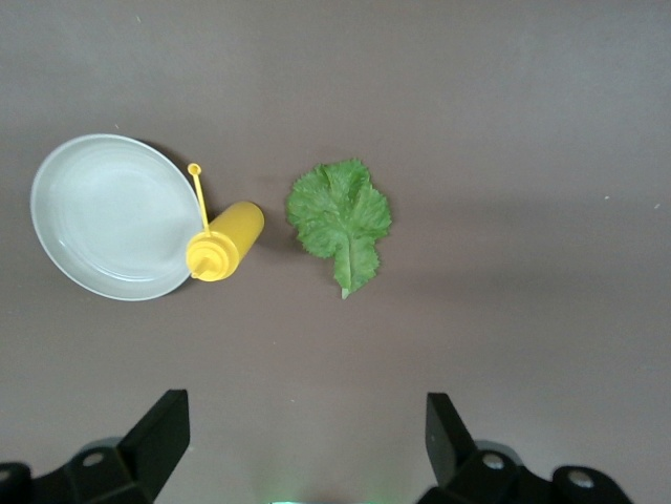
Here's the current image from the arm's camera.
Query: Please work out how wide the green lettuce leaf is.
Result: 11.0 cm.
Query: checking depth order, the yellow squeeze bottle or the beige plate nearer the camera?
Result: The yellow squeeze bottle.
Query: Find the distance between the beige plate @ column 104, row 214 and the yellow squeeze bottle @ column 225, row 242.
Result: 22.5 cm.
